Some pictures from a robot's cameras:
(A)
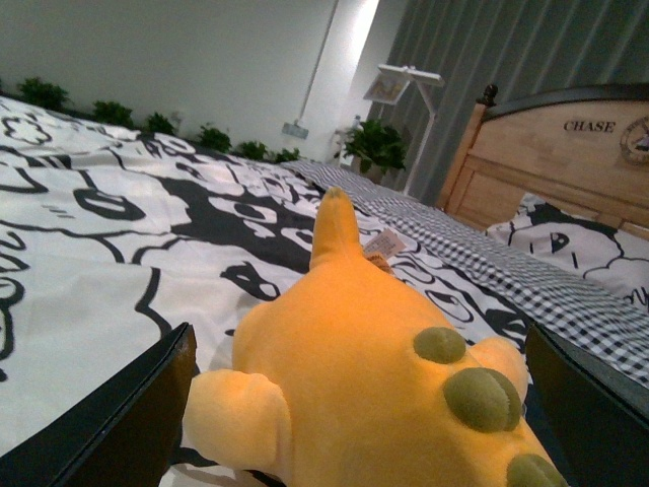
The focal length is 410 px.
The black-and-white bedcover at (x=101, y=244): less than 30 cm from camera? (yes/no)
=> no
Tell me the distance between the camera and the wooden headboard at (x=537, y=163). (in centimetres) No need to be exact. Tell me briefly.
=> 164 cm, roughly.
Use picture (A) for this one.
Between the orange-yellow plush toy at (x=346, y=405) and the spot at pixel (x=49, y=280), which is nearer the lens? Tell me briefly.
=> The orange-yellow plush toy at (x=346, y=405) is closer.
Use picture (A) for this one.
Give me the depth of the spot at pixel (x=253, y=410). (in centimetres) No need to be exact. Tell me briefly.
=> It's roughly 18 cm from the lens.
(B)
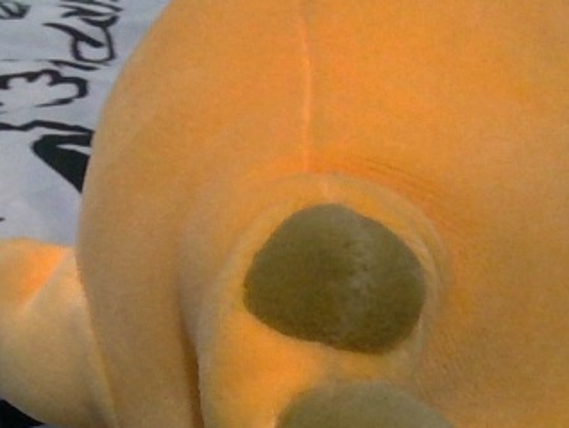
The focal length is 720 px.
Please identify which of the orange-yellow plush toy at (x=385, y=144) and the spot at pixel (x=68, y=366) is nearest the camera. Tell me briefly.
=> The orange-yellow plush toy at (x=385, y=144).
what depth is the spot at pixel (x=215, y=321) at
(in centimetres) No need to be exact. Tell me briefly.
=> 7 cm.
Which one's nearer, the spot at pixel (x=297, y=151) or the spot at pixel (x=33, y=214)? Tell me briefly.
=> The spot at pixel (x=297, y=151) is in front.
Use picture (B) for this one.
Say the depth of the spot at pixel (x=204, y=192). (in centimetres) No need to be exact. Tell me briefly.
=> 11 cm.
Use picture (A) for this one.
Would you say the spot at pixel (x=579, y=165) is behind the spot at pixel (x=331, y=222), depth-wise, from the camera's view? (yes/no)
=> yes
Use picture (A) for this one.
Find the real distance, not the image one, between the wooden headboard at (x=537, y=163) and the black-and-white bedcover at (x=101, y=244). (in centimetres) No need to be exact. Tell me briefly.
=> I'd say 169 cm.
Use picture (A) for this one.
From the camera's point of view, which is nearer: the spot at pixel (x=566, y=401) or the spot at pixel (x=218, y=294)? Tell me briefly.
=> The nearer one is the spot at pixel (x=566, y=401).
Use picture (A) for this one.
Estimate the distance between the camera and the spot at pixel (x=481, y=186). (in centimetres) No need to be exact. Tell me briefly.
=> I'd estimate 187 cm.
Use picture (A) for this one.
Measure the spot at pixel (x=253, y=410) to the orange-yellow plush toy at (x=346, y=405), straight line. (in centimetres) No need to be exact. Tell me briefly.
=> 5 cm or so.
